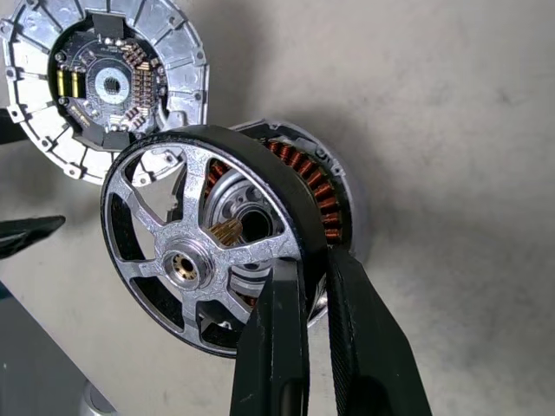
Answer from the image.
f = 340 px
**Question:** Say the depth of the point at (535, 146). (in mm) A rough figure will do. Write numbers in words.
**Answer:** One hundred sixteen millimetres

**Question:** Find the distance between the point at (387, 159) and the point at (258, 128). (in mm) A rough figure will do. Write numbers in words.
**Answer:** Fifty-four millimetres

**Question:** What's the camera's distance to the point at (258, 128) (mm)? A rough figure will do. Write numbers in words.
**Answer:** One hundred thirty-one millimetres

